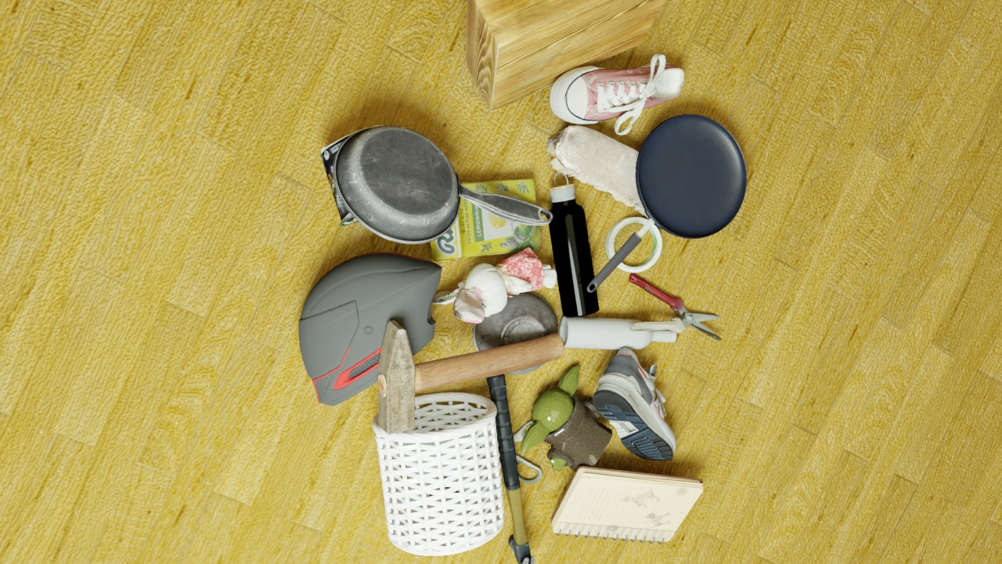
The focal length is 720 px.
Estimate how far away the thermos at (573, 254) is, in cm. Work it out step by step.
Opposite edges: (558, 173), (580, 316)
True size parallel to the image plane ≈ 23.5 cm
Apparent size = √((580 − 558)² + (316 − 173)²) = 145 px
Depth = focal length × true size ÷ apparent size = 720 × 23.5 ÷ 145 = 116.7 cm
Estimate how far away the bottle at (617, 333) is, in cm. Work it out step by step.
Opposite edges: (558, 332), (676, 336)
True size parallel to the image plane ≈ 19.8 cm
Apparent size = √((676 − 558)² + (336 − 332)²) = 118 px
Depth = focal length × true size ÷ apparent size = 720 × 19.8 ÷ 118 = 120.8 cm
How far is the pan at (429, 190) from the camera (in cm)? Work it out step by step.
Opposite edges: (328, 146), (546, 225)
True size parallel to the image plane ≈ 33.5 cm
Apparent size = √((546 − 328)² + (225 − 146)²) = 232 px
Depth = focal length × true size ÷ apparent size = 720 × 33.5 ÷ 232 = 104.0 cm
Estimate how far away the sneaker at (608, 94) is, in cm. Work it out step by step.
Opposite edges: (550, 105), (684, 82)
True size parallel to the image plane ≈ 21.0 cm
Apparent size = √((684 − 550)² + (105 − 82)²) = 136 px
Depth = focal length × true size ÷ apparent size = 720 × 21.0 ÷ 136 = 111.2 cm
